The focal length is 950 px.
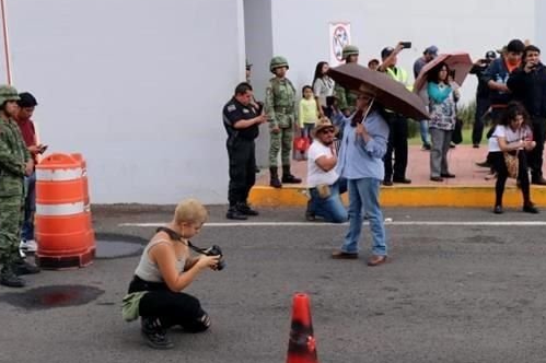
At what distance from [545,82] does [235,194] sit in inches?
165

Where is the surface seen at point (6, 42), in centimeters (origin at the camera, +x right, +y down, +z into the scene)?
(-351, -184, 1225)

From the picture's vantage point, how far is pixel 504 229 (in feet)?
35.4

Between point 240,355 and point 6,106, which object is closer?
point 240,355

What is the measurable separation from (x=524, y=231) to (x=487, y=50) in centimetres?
1375

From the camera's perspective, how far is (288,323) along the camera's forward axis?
23.3ft

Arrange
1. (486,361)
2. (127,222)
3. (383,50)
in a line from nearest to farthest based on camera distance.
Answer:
1. (486,361)
2. (127,222)
3. (383,50)

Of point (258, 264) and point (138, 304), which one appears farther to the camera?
point (258, 264)

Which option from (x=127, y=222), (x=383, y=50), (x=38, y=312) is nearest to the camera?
(x=38, y=312)

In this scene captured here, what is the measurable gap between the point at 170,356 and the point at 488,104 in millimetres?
11131

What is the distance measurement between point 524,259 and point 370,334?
293 cm

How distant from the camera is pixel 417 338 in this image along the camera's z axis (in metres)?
6.70

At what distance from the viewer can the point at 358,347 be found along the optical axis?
6.51m

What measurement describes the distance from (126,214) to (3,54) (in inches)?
123

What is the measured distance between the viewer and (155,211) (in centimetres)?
1310

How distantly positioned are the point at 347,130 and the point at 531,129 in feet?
10.8

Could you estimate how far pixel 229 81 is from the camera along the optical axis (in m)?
13.1

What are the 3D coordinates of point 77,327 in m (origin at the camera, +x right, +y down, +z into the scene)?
(-1.50, 1.12, 7.13)

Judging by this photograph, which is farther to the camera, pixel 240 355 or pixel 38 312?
pixel 38 312

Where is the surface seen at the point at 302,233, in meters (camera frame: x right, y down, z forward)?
(0.33, 0.59, 10.84)

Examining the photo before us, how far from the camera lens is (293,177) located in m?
13.8

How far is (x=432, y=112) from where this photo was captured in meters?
13.1

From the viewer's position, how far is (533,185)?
12.6m
